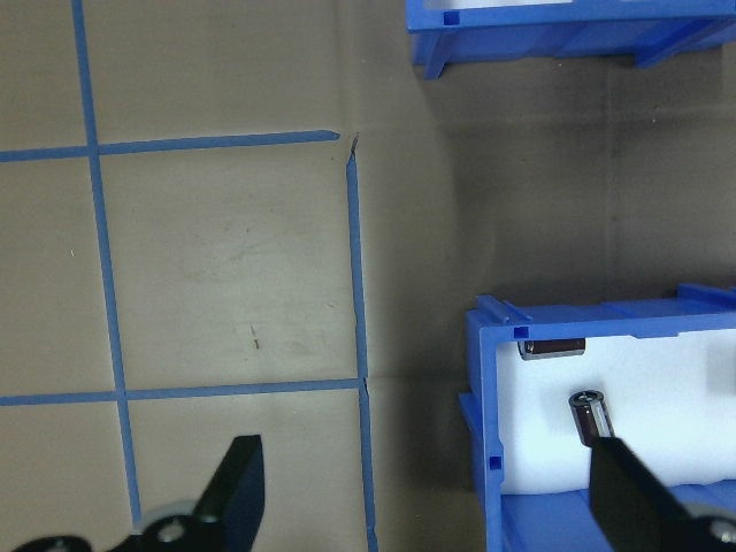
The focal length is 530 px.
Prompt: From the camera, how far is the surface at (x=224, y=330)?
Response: 513 mm.

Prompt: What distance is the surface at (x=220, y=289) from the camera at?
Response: 508 mm.

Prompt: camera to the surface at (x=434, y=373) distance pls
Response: 516 mm.

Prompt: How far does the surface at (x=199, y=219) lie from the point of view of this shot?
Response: 500 mm.

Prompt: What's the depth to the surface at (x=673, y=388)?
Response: 492 mm.

